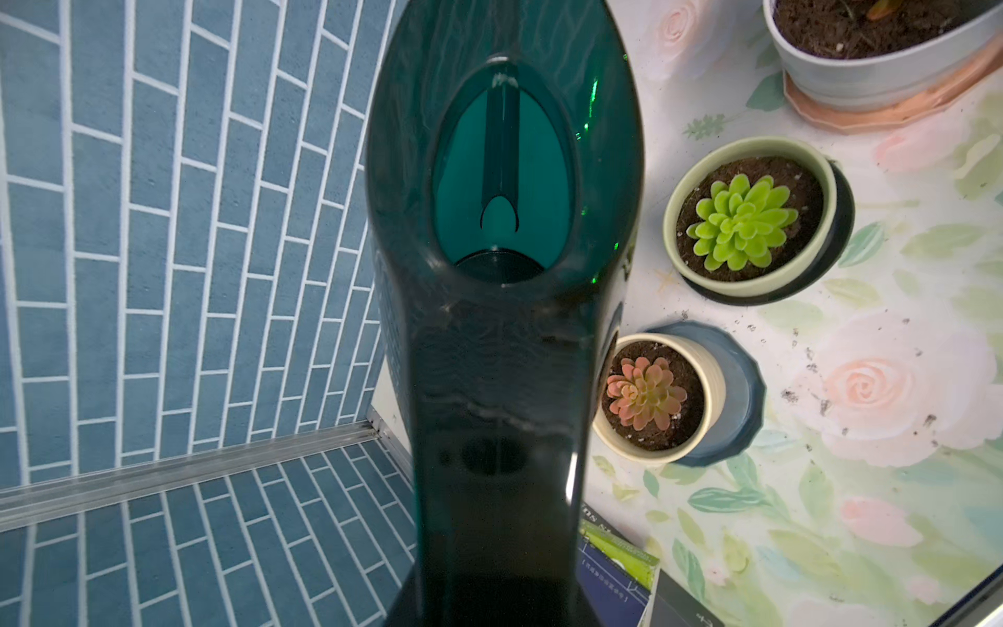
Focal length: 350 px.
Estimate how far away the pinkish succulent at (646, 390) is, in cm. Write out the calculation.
Physical span ≈ 5.3 cm
Edges: (646, 358), (647, 422)
Apparent span = √((647 − 646)² + (422 − 358)²) = 64 px
Depth = focal length × physical span / apparent span = 350 × 5.3 / 64 = 29.0 cm
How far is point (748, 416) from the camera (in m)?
0.318
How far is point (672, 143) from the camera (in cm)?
37.0
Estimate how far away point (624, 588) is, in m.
0.335
